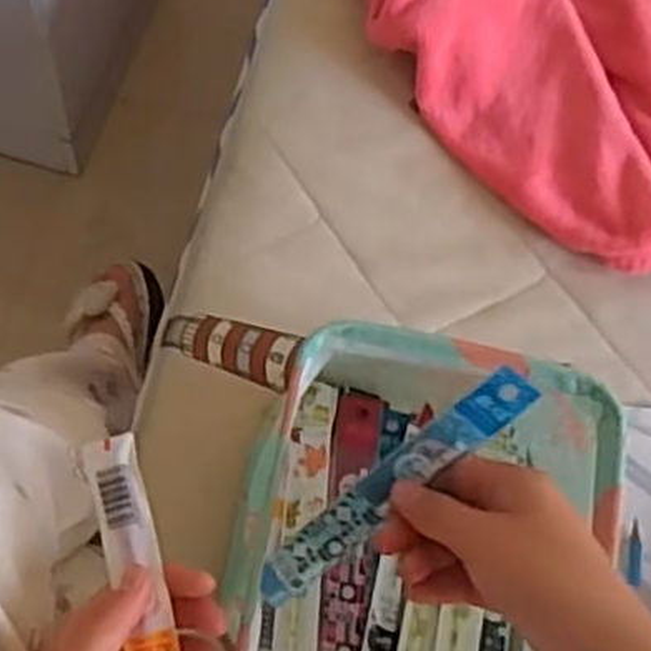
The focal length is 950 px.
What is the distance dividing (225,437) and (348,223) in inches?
6.79

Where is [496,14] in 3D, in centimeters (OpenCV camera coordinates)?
(11.6, -22.0, 70.3)

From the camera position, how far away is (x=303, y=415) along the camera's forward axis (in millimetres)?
584

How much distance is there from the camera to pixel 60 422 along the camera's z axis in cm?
53.0

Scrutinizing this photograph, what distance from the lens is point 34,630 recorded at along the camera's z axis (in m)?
0.411

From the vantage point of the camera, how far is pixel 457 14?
2.268ft

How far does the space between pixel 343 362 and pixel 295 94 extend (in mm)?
220

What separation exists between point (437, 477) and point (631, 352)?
10.08 inches

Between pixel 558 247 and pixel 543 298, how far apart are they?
0.124 feet

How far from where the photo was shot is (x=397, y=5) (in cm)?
68.1

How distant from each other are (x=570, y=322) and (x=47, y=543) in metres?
0.377

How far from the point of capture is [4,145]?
1.076 metres

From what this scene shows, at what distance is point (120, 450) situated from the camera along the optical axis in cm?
43.0

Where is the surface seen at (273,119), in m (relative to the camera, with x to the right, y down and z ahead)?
(-0.040, -0.151, 0.698)

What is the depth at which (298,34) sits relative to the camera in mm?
730

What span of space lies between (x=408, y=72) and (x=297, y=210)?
140mm

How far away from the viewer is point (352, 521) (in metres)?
0.469

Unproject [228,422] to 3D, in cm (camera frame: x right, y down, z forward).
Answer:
(-6.3, 6.1, 60.5)
